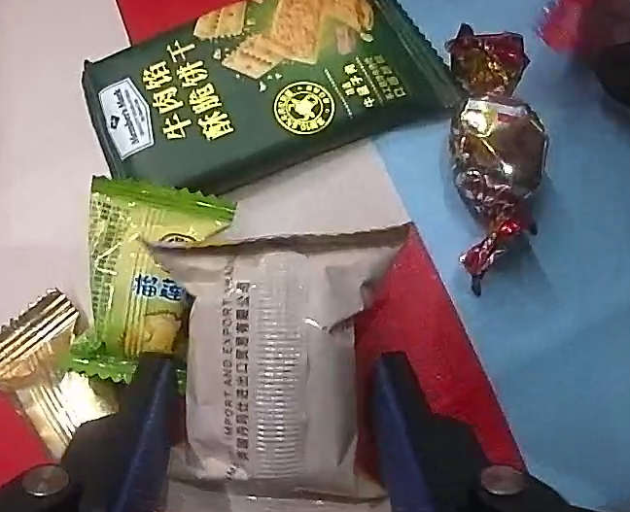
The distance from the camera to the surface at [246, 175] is 5.4 in.
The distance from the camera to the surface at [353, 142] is 5.7 in.
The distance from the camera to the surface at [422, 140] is 5.7 in.
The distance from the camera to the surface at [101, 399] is 4.8 in.
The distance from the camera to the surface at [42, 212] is 5.6 in.
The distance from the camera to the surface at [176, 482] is 4.2 in.
